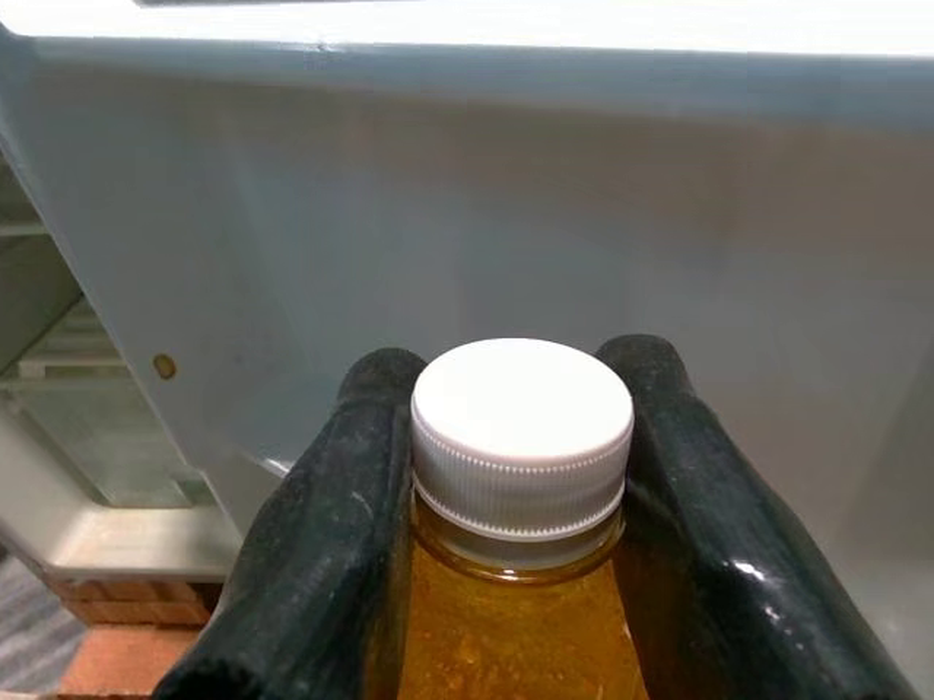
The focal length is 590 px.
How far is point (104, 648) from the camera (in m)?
0.819
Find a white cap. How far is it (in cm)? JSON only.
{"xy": [524, 432], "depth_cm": 6.6}
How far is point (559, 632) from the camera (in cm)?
7.2
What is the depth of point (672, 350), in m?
0.090
